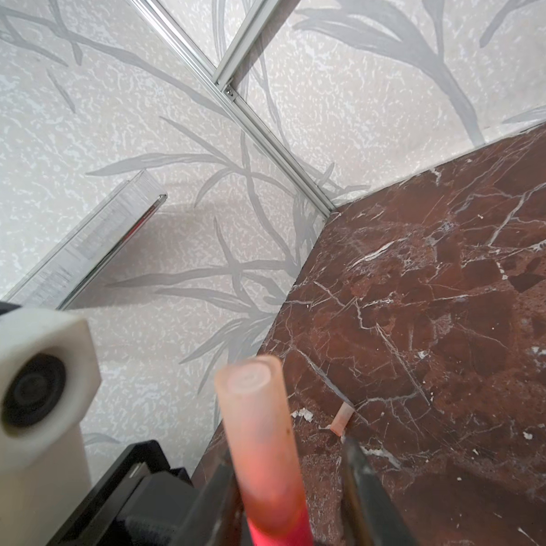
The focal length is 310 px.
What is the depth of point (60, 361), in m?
0.09
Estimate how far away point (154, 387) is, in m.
0.60
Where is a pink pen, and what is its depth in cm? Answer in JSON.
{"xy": [275, 514], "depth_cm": 6.9}
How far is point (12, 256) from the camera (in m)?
0.50
